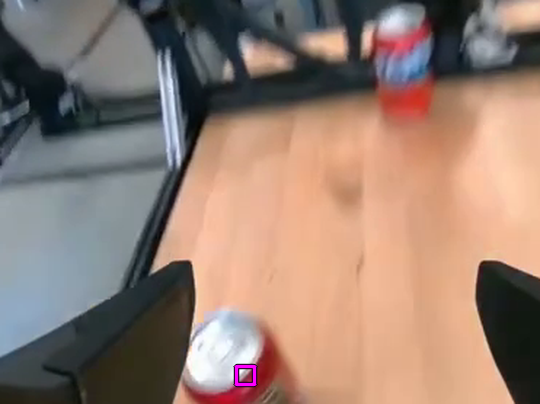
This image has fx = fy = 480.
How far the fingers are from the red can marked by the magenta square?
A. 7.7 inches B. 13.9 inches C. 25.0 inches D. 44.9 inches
A. 7.7 inches
